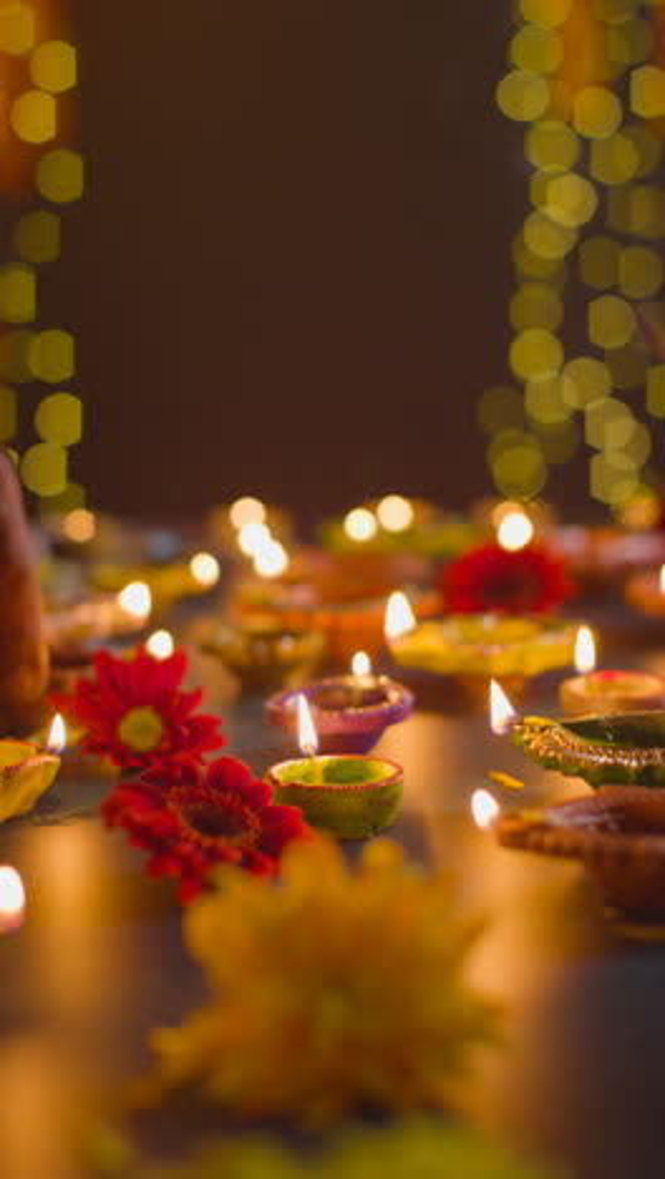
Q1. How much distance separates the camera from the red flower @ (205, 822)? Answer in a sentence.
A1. The camera is separated from the red flower @ (205, 822) by 55.9 cm.

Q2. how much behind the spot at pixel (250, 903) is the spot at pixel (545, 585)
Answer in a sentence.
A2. The offset in depth of the spot at pixel (545, 585) relative to the spot at pixel (250, 903) is 44.4 cm.

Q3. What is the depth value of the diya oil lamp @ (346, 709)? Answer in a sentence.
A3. The camera depth at the diya oil lamp @ (346, 709) is 68.8 cm.

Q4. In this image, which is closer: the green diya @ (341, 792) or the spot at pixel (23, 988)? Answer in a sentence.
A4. The green diya @ (341, 792) and the spot at pixel (23, 988) differ in depth, and the closer of them is the spot at pixel (23, 988).

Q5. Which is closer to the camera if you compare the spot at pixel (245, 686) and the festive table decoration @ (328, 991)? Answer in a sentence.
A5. Looking at the spot at pixel (245, 686) and the festive table decoration @ (328, 991), what sits nearer the lens is the festive table decoration @ (328, 991).

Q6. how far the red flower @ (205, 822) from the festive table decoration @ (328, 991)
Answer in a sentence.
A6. The distance from the red flower @ (205, 822) to the festive table decoration @ (328, 991) is 13.1 cm.

